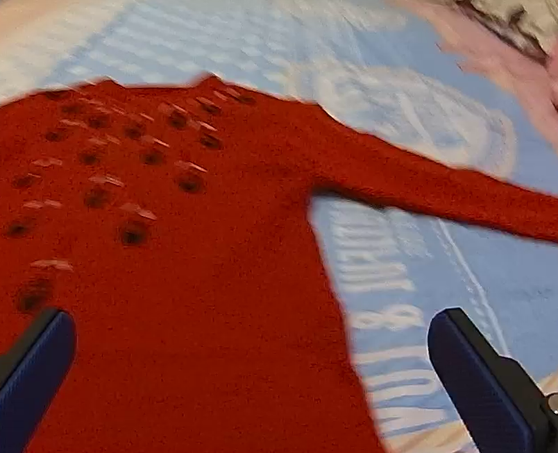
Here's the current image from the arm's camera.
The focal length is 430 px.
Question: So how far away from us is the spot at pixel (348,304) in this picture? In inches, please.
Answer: I'd say 10.5 in.

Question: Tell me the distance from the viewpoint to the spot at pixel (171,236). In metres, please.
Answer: Roughly 0.307 m from the viewpoint.

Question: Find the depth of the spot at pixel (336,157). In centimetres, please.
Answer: 41.3 cm from the camera.

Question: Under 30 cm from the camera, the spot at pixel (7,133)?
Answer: no

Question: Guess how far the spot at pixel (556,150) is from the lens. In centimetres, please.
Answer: 51.0 cm or so.

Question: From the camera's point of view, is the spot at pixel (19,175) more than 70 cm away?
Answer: no

